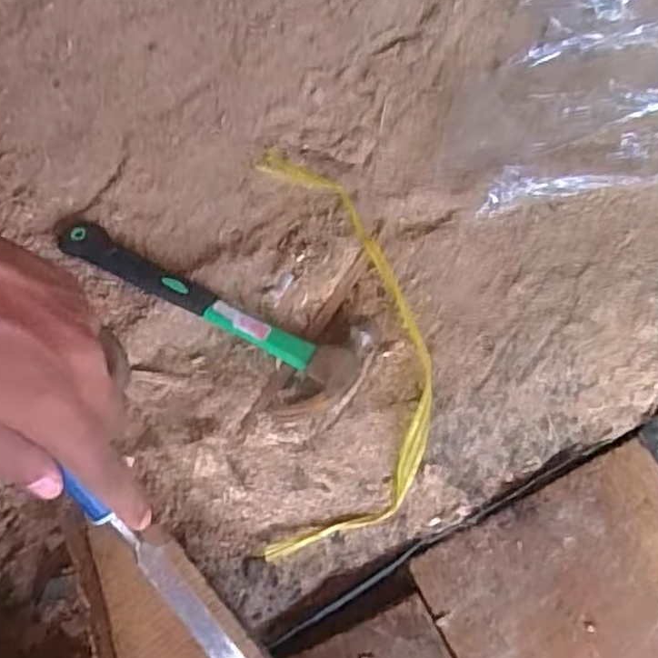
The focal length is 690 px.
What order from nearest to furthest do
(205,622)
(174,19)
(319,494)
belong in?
1. (205,622)
2. (319,494)
3. (174,19)

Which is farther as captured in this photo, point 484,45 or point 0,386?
point 484,45

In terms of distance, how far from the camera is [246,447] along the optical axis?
48.9 centimetres

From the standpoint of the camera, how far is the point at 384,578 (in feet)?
1.505

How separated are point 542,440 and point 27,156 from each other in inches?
18.41

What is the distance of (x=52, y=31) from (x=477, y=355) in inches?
19.04

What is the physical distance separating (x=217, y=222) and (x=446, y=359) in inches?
8.67

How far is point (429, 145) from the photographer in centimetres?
58.3

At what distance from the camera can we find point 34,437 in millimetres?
283

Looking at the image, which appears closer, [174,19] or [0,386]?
[0,386]

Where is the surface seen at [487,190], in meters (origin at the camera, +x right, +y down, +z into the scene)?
(0.131, -0.114, 0.559)

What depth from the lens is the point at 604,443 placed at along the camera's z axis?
48.3cm

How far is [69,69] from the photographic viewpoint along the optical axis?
0.626 m

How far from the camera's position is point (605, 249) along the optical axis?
53.3 centimetres

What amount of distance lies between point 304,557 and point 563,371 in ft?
0.738

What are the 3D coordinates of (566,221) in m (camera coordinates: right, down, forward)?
(0.193, -0.087, 0.549)

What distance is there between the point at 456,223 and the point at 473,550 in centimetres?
25.4

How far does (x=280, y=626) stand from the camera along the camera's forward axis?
1.494 ft

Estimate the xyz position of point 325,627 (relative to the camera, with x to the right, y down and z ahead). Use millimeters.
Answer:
(-2, 193, 449)

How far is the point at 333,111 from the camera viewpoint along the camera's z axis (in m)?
0.607

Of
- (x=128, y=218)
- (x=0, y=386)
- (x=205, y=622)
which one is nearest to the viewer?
(x=0, y=386)

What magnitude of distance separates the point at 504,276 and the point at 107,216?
328 millimetres
